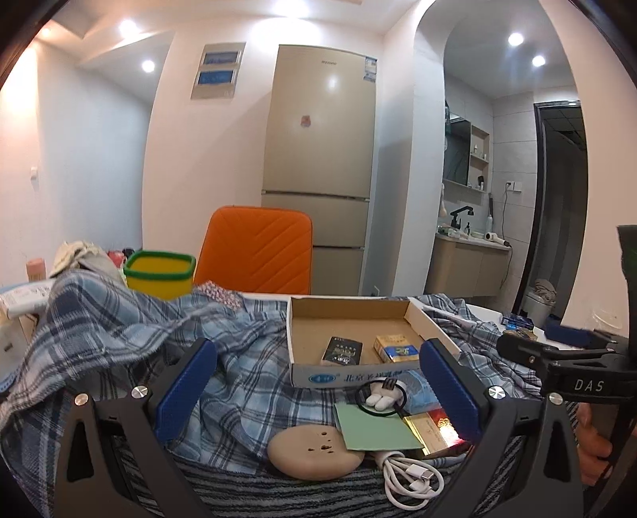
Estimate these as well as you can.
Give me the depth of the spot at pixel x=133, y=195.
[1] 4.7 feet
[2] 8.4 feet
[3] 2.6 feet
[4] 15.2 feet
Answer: 2
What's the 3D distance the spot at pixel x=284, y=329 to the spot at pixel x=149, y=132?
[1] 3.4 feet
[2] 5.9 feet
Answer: 2
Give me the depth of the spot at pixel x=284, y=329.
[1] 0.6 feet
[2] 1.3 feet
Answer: 2
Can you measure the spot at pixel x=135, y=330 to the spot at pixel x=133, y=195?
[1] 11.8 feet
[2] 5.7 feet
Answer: 1
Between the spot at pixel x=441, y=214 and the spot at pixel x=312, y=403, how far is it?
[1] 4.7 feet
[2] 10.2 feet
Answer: 1
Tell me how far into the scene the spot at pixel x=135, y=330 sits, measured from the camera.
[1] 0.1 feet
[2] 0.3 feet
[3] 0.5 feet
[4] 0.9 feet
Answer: 3
